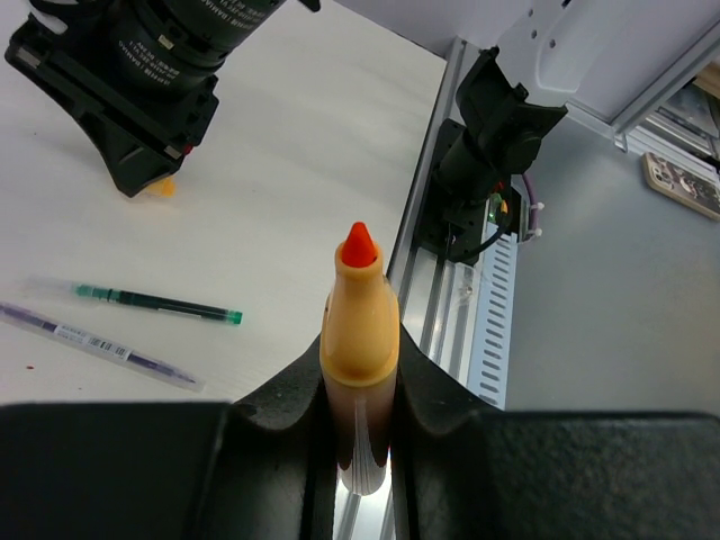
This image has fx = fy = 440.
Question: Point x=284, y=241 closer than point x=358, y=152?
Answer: yes

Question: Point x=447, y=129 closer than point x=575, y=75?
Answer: no

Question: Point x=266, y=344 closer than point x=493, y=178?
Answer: yes

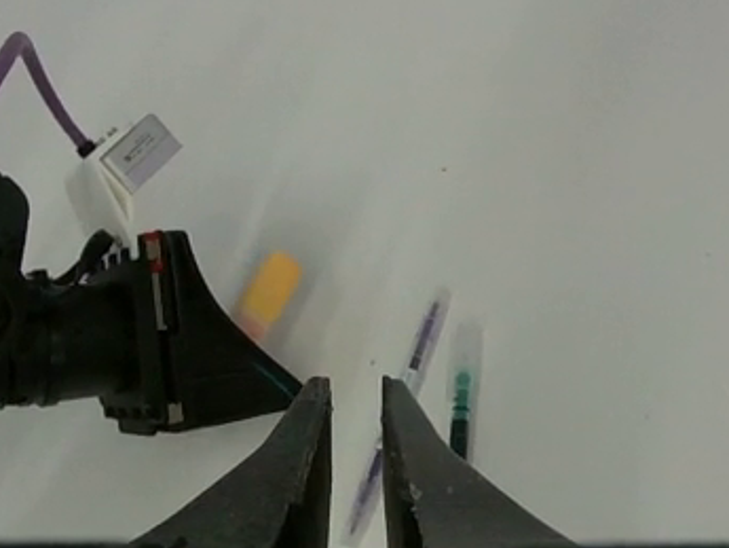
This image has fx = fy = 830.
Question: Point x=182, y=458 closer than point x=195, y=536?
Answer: no

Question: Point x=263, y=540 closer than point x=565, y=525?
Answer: yes

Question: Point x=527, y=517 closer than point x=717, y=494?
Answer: yes

